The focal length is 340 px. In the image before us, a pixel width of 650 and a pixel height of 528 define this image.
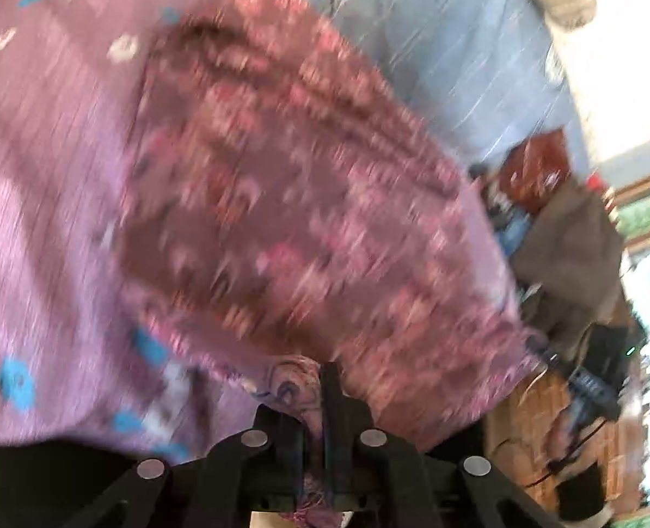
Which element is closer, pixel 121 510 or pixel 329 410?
pixel 121 510

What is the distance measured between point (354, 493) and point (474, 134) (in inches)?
29.04

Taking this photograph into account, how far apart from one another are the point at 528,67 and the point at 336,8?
44.4 centimetres

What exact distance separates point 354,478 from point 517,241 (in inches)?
30.97

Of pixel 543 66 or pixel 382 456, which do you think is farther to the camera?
pixel 543 66

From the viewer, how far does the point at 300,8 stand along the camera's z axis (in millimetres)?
286

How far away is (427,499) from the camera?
0.172 feet

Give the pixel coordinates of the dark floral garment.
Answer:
[307, 190]

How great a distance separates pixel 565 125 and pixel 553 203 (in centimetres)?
23.8

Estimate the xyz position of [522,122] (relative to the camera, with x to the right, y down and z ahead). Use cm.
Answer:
(45.9, -33.9, 63.2)

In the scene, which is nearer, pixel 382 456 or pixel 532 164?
pixel 382 456

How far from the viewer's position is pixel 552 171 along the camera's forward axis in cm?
67.2

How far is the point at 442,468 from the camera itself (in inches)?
2.60

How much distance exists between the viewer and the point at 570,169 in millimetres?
647

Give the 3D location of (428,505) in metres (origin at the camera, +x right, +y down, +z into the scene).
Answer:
(0.021, 0.047, 0.051)

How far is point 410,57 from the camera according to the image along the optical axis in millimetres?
475

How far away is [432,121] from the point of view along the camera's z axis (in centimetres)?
59.2

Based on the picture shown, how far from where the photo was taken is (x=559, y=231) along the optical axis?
650mm
